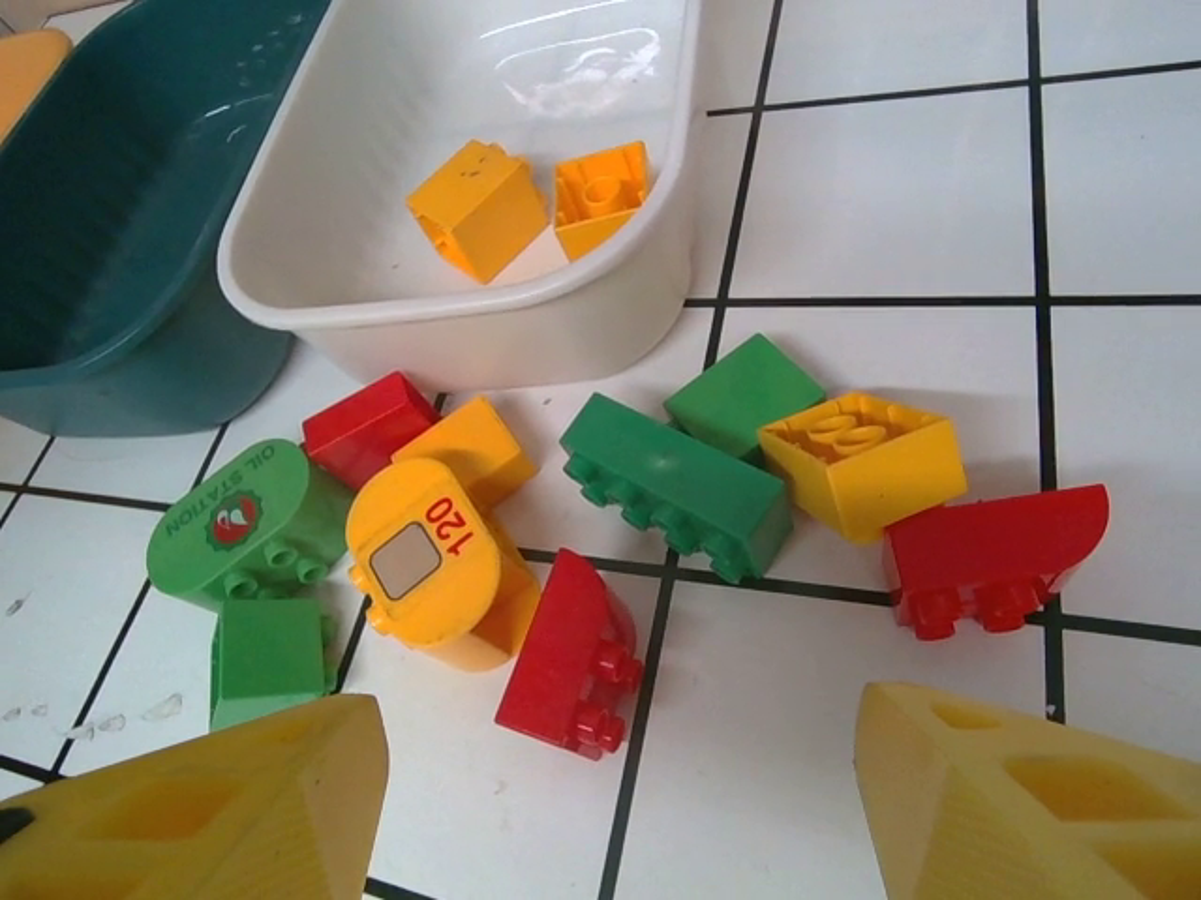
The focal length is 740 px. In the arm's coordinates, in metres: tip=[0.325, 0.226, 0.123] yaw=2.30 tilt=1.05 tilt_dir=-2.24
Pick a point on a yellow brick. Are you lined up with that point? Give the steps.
Yellow brick: at (864, 460)
Going straight down, the gripper lands at: (746, 824)
Error right in the image ≈ 0.043 m
Error up in the image ≈ 0.069 m
Image right, in the arm's axes = (cos(yaw), sin(yaw)) = (cos(2.30), sin(2.30)) = (-0.666, 0.746)
Image up, in the arm's axes = (-sin(yaw), cos(yaw)) = (-0.746, -0.666)
Move = error right × image right + error up × image up = 0.043 × (-0.666, 0.746) + 0.069 × (-0.746, -0.666) = (-0.080, -0.014) m
Goal = tip + move = (0.325, 0.226) + (-0.080, -0.014) = (0.245, 0.212) m
Length of the move = √((-0.080)² + (-0.014)²) = 0.081 m
Lined up (within 0.02 m)? 0.081 ≥ 0.02, so no
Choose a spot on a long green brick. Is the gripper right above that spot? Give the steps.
Long green brick: at (676, 484)
Going straight down, the gripper lands at: (746, 824)
Error right in the image ≈ -0.004 m
Error up in the image ≈ 0.079 m
Image right, in the arm's axes = (cos(yaw), sin(yaw)) = (cos(2.30), sin(2.30)) = (-0.666, 0.746)
Image up, in the arm's axes = (-sin(yaw), cos(yaw)) = (-0.746, -0.666)
Move = error right × image right + error up × image up = -0.004 × (-0.666, 0.746) + 0.079 × (-0.746, -0.666) = (-0.056, -0.056) m
Goal = tip + move = (0.325, 0.226) + (-0.056, -0.056) = (0.269, 0.170) m
Length of the move = √((-0.056)² + (-0.056)²) = 0.079 m
Lined up (within 0.02 m)? 0.079 ≥ 0.02, so no
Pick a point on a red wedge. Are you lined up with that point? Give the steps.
Red wedge: at (995, 554)
Going straight down, the gripper lands at: (746, 824)
Error right in the image ≈ 0.067 m
Error up in the image ≈ 0.049 m
Image right, in the arm's axes = (cos(yaw), sin(yaw)) = (cos(2.30), sin(2.30)) = (-0.666, 0.746)
Image up, in the arm's axes = (-sin(yaw), cos(yaw)) = (-0.746, -0.666)
Move = error right × image right + error up × image up = 0.067 × (-0.666, 0.746) + 0.049 × (-0.746, -0.666) = (-0.081, 0.017) m
Goal = tip + move = (0.325, 0.226) + (-0.081, 0.017) = (0.244, 0.243) m
Length of the move = √((-0.081)² + 0.017²) = 0.083 m
Lined up (within 0.02 m)? 0.083 ≥ 0.02, so no
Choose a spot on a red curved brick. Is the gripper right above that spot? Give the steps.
Red curved brick: at (573, 657)
Going straight down, the gripper lands at: (746, 824)
Error right in the image ≈ -0.033 m
Error up in the image ≈ 0.036 m
Image right, in the arm's axes = (cos(yaw), sin(yaw)) = (cos(2.30), sin(2.30)) = (-0.666, 0.746)
Image up, in the arm's axes = (-sin(yaw), cos(yaw)) = (-0.746, -0.666)
Move = error right × image right + error up × image up = -0.033 × (-0.666, 0.746) + 0.036 × (-0.746, -0.666) = (-0.005, -0.049) m
Goal = tip + move = (0.325, 0.226) + (-0.005, -0.049) = (0.320, 0.177) m
Length of the move = √((-0.005)² + (-0.049)²) = 0.049 m
Lined up (within 0.02 m)? 0.049 ≥ 0.02, so no
